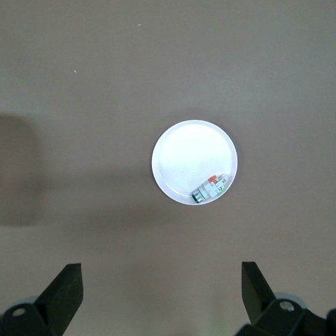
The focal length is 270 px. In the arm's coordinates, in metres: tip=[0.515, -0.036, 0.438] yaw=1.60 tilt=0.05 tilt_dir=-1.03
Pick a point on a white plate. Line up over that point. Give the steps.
White plate: at (185, 157)
Spot straight below the gripper: (181, 168)
Error right in the image ≈ 0.011 m
Error up in the image ≈ 0.024 m
Image right, in the arm's axes = (cos(yaw), sin(yaw)) = (cos(1.60), sin(1.60)) = (-0.029, 1.000)
Image up, in the arm's axes = (-sin(yaw), cos(yaw)) = (-1.000, -0.029)
Move = error right × image right + error up × image up = 0.011 × (-0.029, 1.000) + 0.024 × (-1.000, -0.029) = (-0.024, 0.010) m
Target = tip + move = (0.515, -0.036) + (-0.024, 0.010) = (0.491, -0.026) m
Distance to move = √((-0.024)² + 0.010²) = 0.026 m
Lined up before moving (within 0.02 m)? 0.026 ≥ 0.02, so no
